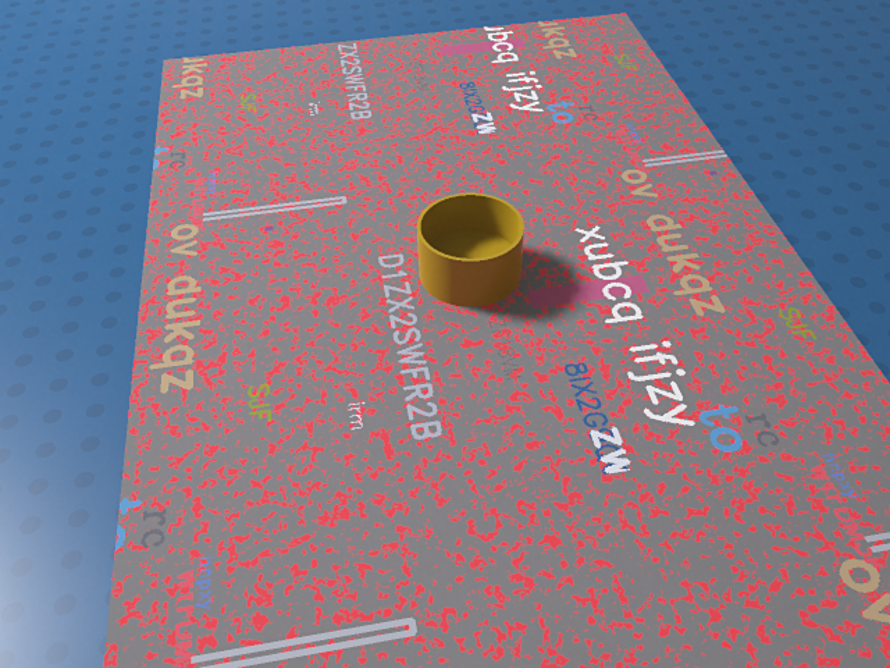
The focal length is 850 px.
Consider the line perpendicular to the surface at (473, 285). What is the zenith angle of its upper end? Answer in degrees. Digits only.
90

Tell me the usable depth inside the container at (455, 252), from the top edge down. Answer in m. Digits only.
0.02

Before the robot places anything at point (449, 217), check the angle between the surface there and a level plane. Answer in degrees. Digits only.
90

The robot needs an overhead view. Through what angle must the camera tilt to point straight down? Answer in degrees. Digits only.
44

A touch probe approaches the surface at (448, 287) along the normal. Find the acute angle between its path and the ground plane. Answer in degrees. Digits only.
0

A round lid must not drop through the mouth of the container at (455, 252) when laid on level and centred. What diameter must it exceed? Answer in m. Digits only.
0.04

